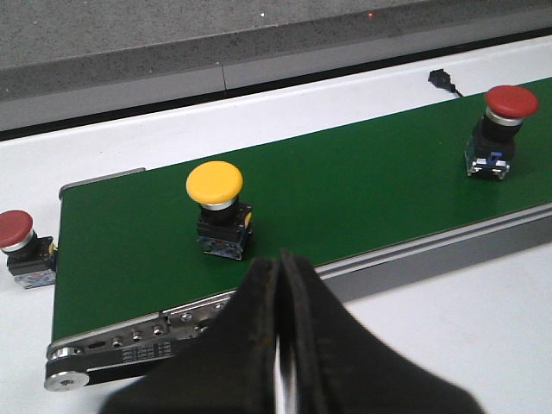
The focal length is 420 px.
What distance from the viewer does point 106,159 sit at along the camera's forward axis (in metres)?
0.519

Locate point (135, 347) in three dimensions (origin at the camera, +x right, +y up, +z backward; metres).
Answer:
(-0.099, -0.111, -0.302)

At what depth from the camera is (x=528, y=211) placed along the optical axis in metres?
0.358

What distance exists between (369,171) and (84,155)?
347mm

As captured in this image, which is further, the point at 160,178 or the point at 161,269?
the point at 160,178

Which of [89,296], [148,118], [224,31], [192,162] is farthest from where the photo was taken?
[148,118]

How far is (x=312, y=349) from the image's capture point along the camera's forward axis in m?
0.068

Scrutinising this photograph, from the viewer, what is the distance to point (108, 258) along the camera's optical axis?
341 millimetres

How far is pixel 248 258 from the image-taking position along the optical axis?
0.335 metres

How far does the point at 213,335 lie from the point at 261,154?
1.140 feet

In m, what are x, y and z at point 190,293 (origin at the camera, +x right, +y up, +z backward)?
(-0.064, -0.077, -0.316)

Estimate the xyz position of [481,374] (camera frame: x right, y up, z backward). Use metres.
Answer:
(0.161, -0.146, -0.338)

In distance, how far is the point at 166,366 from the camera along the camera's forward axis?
6.2cm

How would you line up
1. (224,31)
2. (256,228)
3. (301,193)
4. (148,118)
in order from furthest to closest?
(148,118) → (224,31) → (301,193) → (256,228)

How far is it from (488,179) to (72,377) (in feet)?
1.184

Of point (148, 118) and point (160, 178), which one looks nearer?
point (160, 178)

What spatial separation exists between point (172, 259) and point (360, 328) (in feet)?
0.920

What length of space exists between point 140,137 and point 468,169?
1.262 feet

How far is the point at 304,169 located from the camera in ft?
1.308

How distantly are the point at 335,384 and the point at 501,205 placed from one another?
35.2 centimetres

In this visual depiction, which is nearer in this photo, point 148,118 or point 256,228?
point 256,228

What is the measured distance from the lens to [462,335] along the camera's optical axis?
0.360m

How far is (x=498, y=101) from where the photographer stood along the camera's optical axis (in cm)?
33.4
